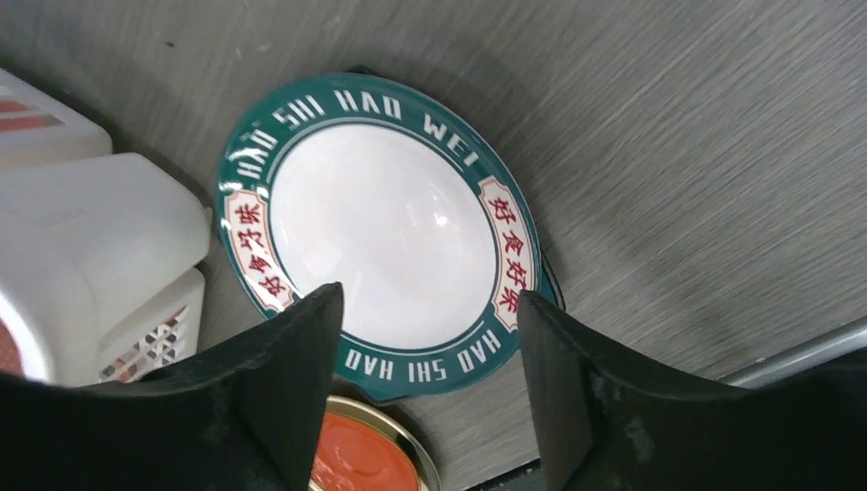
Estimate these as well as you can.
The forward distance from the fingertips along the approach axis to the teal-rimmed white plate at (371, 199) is 0.099m.
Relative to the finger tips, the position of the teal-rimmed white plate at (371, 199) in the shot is higher.
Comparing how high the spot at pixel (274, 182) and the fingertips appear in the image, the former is higher.
